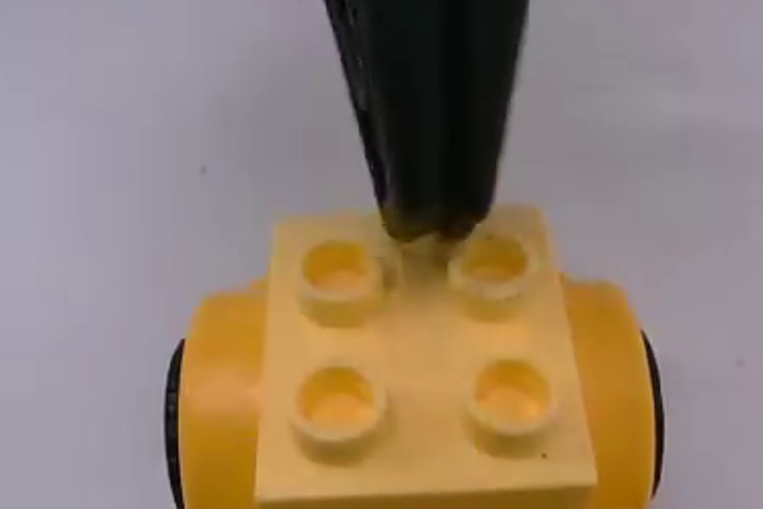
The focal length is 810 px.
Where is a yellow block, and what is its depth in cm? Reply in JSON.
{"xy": [423, 436], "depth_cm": 8.1}
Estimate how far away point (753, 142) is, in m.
0.176
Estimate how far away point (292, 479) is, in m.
0.078
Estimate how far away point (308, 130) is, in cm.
17.8
